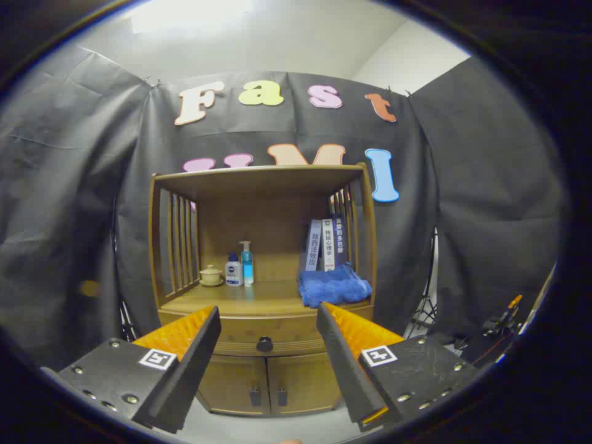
Judging by eye, the folded blue towel at pixel (333,286) is 0.458 m from the camera.
Comparing how far the spot at (272,106) and the small lidded cup at pixel (211,275) are from the camera, the nearer is the small lidded cup at pixel (211,275).
Of the spot at (370,214) and the blue pump dispenser at pixel (246,264), the more remote from the camera is the blue pump dispenser at pixel (246,264).
Seen from the camera, the spot at (248,375) lies at a depth of 0.337 m.
